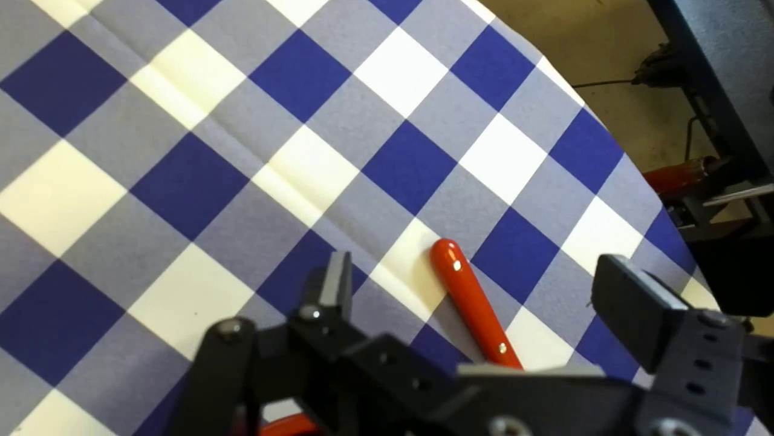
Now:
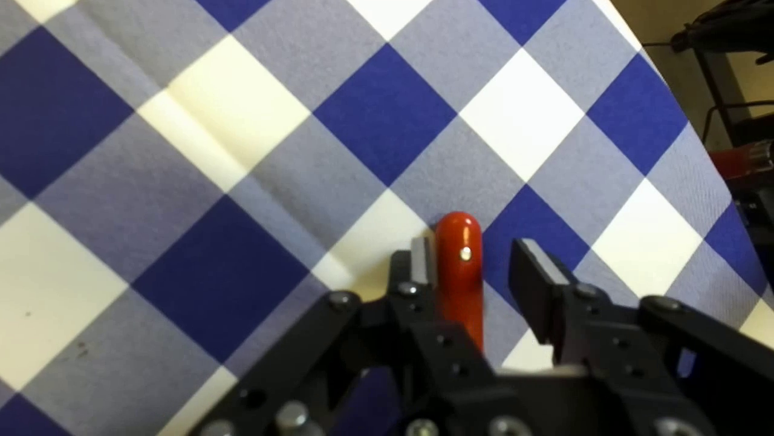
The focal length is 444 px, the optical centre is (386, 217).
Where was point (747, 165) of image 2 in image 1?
[689, 177]
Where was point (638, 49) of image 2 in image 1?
[583, 105]
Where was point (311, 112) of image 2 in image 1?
[360, 171]
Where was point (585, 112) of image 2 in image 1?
[548, 153]
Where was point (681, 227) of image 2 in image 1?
[626, 228]
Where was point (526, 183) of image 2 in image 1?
[510, 206]
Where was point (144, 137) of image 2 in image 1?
[256, 196]
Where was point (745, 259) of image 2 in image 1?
[678, 249]
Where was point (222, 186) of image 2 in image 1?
[307, 224]
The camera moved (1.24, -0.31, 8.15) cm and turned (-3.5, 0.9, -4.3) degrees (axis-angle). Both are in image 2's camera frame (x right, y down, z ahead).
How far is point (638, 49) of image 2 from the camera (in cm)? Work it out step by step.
Same point in image 1: (583, 105)
Lens distortion: small
With the camera's turn undone = (583, 105) rotated by (3.5, -0.9, 4.3) degrees = (587, 92)
Disparity in x = 587 - 638 = -51 px
Pixels from centre = 587 - 386 = 201 px
Depth = (focal length × move right - pixels from centre × move ahead) / disparity = (444 × 1.24 - 201 × 8.15) / (-51) = (550.56 - 1638.15) / (-51) = -1087.59 / (-51) = 21.3 cm
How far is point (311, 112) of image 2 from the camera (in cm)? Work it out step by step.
Same point in image 1: (360, 171)
Lens distortion: small
With the camera's turn undone = (360, 171) rotated by (3.5, -0.9, 4.3) degrees = (357, 141)
Disparity in x = 357 - 311 = 46 px
Pixels from centre = 357 - 386 = -29 px
Depth = (focal length × move right - pixels from centre × move ahead) / disparity = (444 × 1.24 - (-29) × 8.15) / 46 = (550.56 - (-236.35)) / 46 = 786.91 / 46 = 17.1 cm
